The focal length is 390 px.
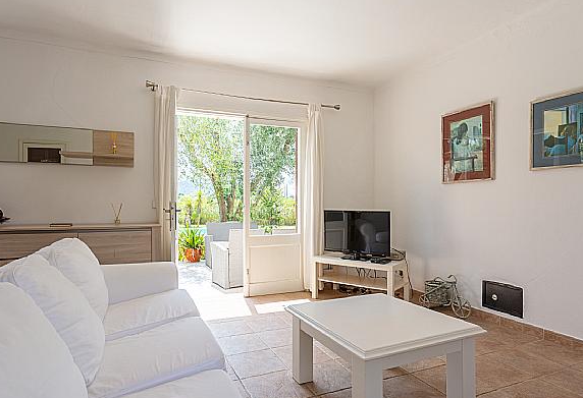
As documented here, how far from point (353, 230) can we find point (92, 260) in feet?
9.76

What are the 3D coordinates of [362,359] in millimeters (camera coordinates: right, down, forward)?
(321, 733, 1763)

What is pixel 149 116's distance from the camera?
13.4 ft

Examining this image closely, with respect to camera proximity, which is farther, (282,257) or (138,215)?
(282,257)

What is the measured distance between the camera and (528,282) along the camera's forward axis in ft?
10.9

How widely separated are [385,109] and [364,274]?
6.97 feet

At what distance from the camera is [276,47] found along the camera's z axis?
3.90m

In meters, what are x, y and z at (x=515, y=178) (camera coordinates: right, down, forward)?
(1.93, -0.17, 3.46)

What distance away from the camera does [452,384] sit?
2060mm

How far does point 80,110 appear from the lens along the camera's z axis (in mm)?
3775

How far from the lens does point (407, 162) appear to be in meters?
4.75

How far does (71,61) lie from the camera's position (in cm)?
374

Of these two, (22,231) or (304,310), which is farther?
(22,231)

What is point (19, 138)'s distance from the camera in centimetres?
352

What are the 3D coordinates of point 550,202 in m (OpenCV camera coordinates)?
(2.04, 0.03, 3.16)

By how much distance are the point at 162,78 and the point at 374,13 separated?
2.23m

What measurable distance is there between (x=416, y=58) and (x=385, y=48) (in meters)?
0.49

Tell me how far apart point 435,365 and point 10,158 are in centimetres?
394

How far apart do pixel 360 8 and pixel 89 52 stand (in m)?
2.61

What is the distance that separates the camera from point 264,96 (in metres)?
4.64

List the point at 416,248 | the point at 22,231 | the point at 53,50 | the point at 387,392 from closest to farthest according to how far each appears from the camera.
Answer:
the point at 387,392
the point at 22,231
the point at 53,50
the point at 416,248

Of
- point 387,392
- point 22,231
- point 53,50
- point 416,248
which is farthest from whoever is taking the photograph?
point 416,248

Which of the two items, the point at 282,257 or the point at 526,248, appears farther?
the point at 282,257
